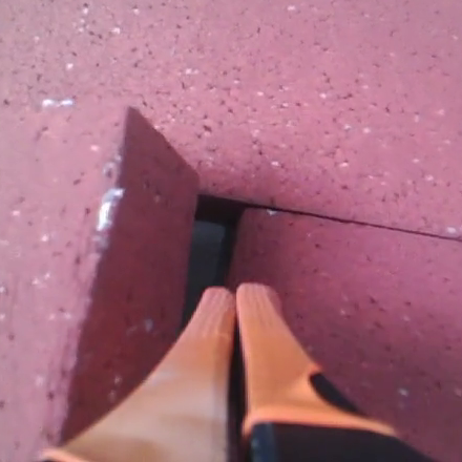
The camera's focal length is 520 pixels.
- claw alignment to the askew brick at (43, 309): 4.0 centimeters left; 1.2 centimeters up
